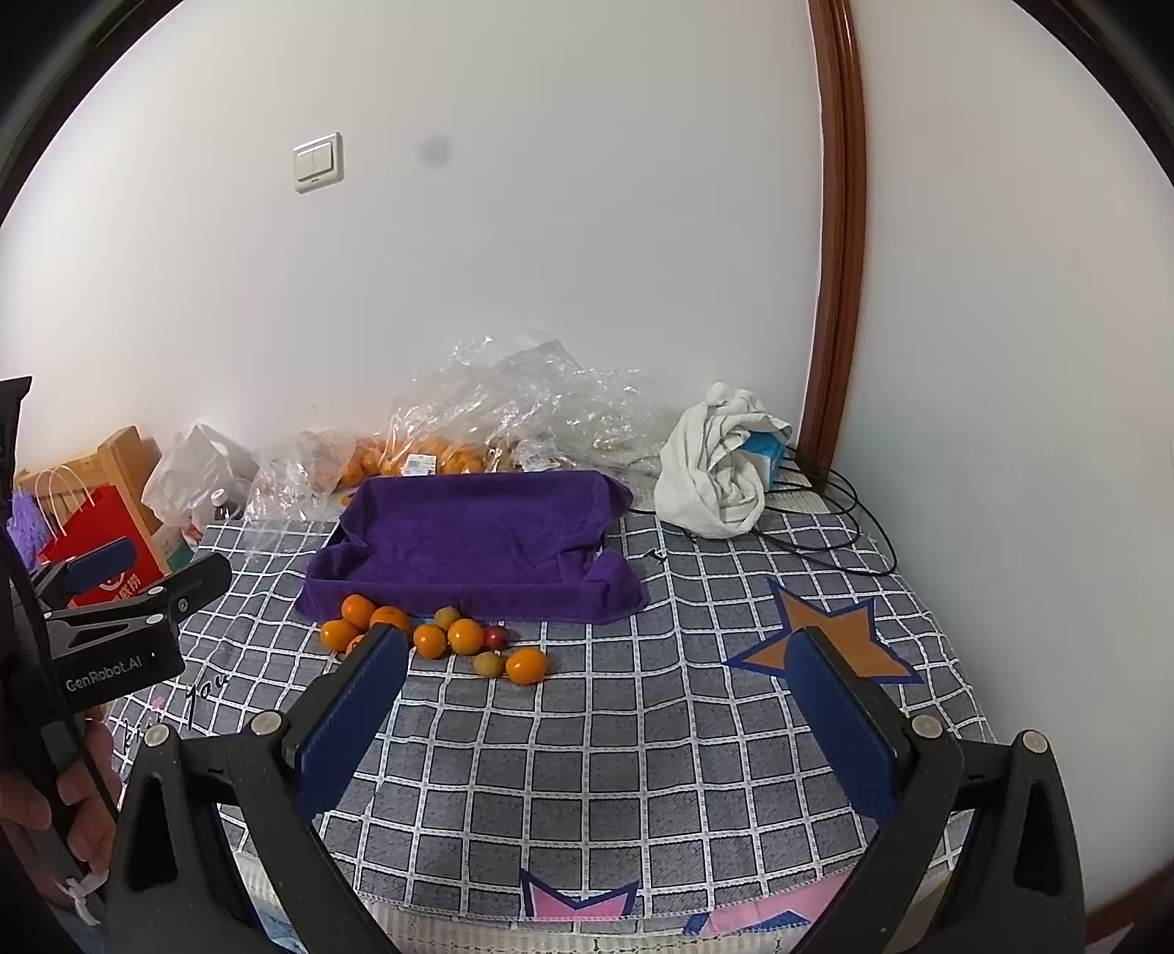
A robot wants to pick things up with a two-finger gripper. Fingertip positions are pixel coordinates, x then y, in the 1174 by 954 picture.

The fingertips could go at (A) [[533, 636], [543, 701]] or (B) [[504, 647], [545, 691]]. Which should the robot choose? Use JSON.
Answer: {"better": "A", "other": "slips"}

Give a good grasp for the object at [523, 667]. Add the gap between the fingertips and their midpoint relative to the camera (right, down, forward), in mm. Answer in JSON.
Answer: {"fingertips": [[519, 694], [531, 644]], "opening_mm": 55, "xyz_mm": [-61, 148, 373]}

